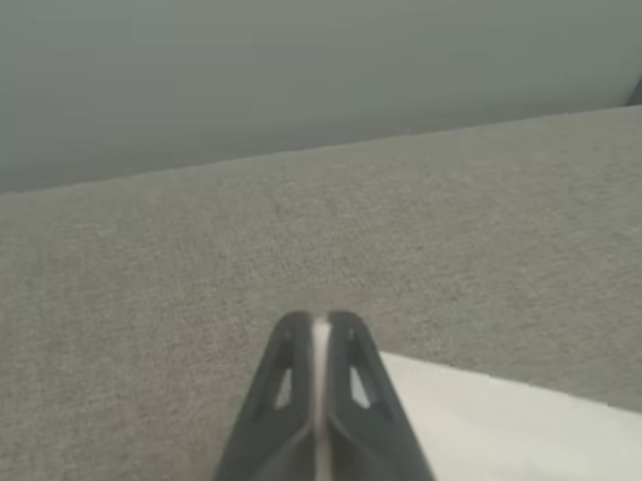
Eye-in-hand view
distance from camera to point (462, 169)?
18.3cm

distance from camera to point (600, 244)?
16.5cm

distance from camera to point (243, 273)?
14.9cm

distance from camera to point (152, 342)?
13.3cm

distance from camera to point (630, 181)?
18.5cm

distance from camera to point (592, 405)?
13.1cm

